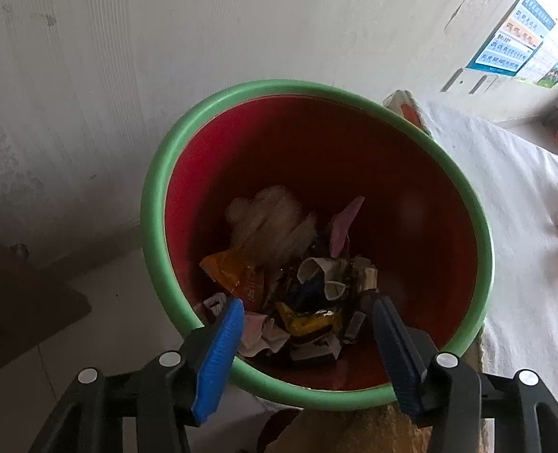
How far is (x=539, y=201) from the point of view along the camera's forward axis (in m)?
0.288

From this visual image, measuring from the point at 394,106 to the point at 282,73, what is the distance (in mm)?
170

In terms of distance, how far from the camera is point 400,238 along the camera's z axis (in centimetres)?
27.3

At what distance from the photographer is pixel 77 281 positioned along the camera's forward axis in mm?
537

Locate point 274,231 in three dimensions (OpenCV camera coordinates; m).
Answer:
(-0.005, 0.005, 0.331)

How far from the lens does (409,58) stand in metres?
0.448

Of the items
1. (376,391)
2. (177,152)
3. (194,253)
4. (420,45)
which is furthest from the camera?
(420,45)

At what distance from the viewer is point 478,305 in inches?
6.17

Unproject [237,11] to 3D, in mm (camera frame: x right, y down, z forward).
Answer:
(-52, -238, 259)

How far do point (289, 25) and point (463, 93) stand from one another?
648 millimetres

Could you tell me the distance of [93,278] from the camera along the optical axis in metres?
0.549

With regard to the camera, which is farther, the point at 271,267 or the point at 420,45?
the point at 420,45

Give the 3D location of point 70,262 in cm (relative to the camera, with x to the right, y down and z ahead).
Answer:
(-44.3, 7.2, 49.9)

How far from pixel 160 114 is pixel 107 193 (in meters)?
0.169

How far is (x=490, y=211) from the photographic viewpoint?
0.815 feet

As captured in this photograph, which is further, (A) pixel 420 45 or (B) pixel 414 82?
(B) pixel 414 82

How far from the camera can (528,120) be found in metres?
1.299

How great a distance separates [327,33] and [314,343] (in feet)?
1.282

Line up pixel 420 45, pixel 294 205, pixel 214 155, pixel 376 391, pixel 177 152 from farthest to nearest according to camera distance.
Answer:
pixel 420 45, pixel 294 205, pixel 214 155, pixel 177 152, pixel 376 391

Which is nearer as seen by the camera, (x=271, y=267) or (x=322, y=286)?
(x=322, y=286)

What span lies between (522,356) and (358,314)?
0.586ft

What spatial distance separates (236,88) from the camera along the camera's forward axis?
195 mm

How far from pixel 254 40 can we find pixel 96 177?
0.960 ft
